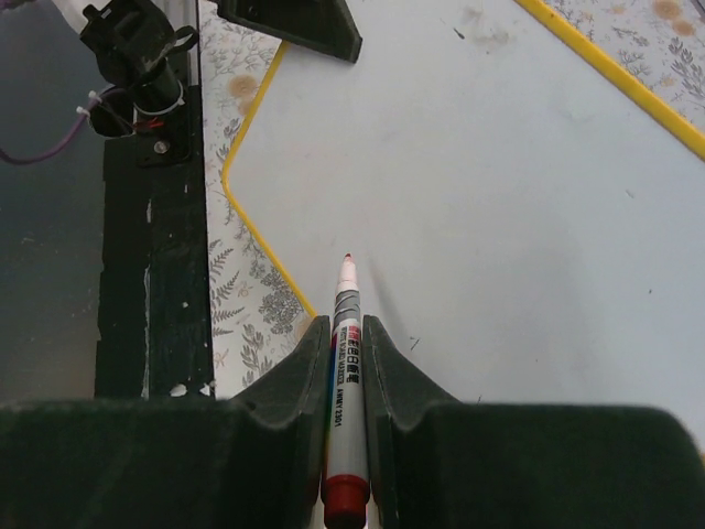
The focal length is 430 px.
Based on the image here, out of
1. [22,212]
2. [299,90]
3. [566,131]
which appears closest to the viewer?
[566,131]

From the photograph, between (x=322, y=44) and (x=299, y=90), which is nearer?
(x=322, y=44)

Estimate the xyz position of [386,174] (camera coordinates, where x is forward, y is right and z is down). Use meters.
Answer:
(0.233, 0.018, -0.051)

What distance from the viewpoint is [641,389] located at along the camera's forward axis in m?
0.174

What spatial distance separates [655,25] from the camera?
59.5cm

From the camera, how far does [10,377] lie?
44.7cm

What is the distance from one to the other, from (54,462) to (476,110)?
8.05 inches

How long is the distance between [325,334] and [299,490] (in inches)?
2.58

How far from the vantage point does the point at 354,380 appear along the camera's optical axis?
0.109 m

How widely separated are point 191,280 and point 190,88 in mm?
283

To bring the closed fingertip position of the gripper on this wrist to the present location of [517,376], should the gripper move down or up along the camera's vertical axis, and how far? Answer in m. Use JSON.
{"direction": "down", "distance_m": 0.031}

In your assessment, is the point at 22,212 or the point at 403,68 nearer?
the point at 403,68

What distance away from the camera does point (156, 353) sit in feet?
1.480

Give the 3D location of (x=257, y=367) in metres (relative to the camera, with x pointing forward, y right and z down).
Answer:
(0.440, -0.097, 0.100)

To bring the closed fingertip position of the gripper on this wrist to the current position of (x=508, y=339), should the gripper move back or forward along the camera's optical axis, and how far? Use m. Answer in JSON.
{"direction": "forward", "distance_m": 0.054}

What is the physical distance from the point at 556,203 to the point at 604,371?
7.4 centimetres

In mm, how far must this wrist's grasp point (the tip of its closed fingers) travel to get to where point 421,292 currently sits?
91

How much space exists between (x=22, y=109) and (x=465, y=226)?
658 millimetres

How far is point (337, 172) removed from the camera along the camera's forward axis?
9.96 inches

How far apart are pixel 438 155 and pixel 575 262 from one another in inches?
3.15

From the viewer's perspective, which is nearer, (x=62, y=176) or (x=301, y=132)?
(x=301, y=132)

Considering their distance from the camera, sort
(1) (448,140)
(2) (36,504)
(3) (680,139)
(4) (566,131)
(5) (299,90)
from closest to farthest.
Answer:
(2) (36,504) → (3) (680,139) → (4) (566,131) → (1) (448,140) → (5) (299,90)

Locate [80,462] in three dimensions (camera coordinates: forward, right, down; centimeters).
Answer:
(3.1, -2.0, 1.4)

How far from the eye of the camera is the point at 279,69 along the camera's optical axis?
0.884 feet

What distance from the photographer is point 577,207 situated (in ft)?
0.585

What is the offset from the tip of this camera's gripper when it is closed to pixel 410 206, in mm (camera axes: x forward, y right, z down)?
(78, 31, -52)

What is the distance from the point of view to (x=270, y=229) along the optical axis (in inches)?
11.75
